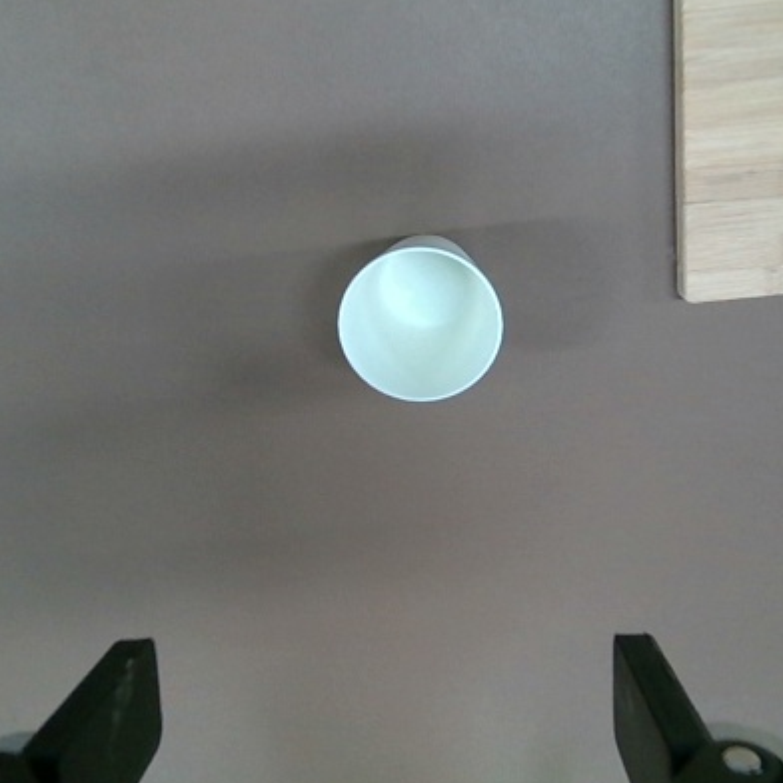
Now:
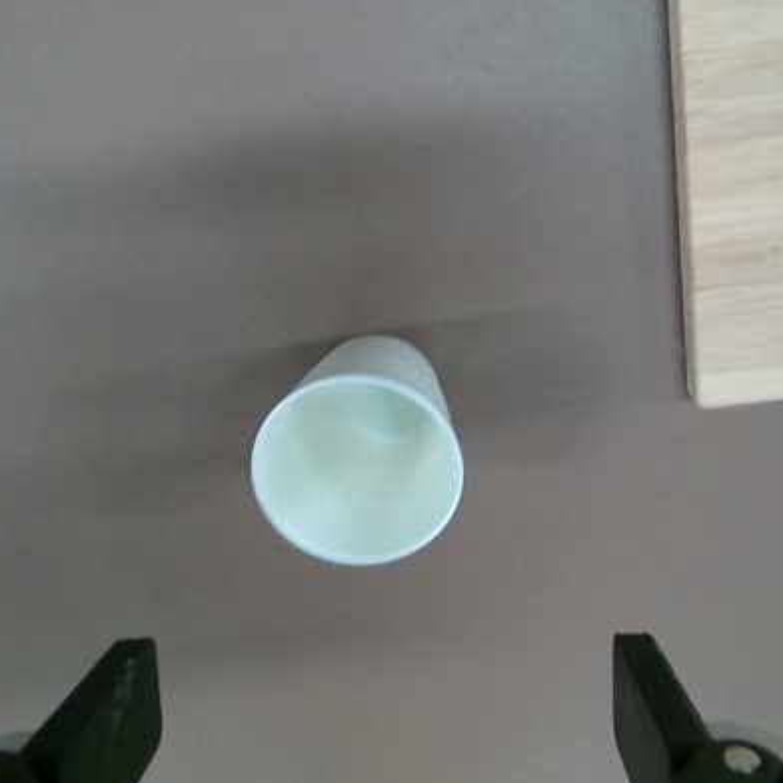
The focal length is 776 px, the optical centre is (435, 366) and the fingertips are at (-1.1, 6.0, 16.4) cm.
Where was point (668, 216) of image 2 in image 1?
[666, 142]
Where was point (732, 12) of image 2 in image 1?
out of view
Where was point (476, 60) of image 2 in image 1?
[520, 13]
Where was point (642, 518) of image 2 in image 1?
[636, 397]
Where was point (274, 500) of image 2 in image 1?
[354, 346]
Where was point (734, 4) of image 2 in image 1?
out of view
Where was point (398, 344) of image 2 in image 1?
[447, 240]
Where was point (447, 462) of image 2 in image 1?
[489, 325]
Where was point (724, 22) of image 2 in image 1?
out of view
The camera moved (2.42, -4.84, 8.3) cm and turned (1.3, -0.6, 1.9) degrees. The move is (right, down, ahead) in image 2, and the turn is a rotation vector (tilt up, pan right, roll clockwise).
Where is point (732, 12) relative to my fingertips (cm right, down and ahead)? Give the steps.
Match in image 1: out of view, so can't triangulate
Depth ≈ 28.6 cm
Right of the camera ≈ 11.0 cm
Down from the camera ≈ -13.2 cm
Offset = (right, down, depth) − fingertips = (11.0, -13.2, 28.6) − (-1.1, 6.0, 16.4) = (12.1, -19.2, 12.2) cm
Between the fingers? no
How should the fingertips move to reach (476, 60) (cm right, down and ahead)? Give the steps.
Match in image 1: (520, 13)
Lens distortion: small
With the camera's turn undone = (520, 13) rotated by (-1.3, 0.6, -1.9) degrees = (516, 31)
Shift in x = 516 − 476 = 40 px
Pixels from centre = 516 − 435 = 81 px
Depth = (focal length × move right − pixels from centre × move ahead) ÷ shift = (776 × 2.42 − 81 × 8.3) ÷ 40 = (1877.92 − 672.3) ÷ 40 = 1205.62 ÷ 40 = 30.1 cm
Right of the camera = (x − centre x) × depth ÷ focal length = (476 − 435) × 30.1 ÷ 776 = 1.6 cm
Down from the camera = (y − centre y) × depth ÷ focal length = (60 − 366) × 30.1 ÷ 776 = -11.9 cm
Offset = (right, down, depth) − fingertips = (1.6, -11.9, 30.1) − (-1.1, 6.0, 16.4) = (2.7, -17.9, 13.7) cm
Between the fingers? no
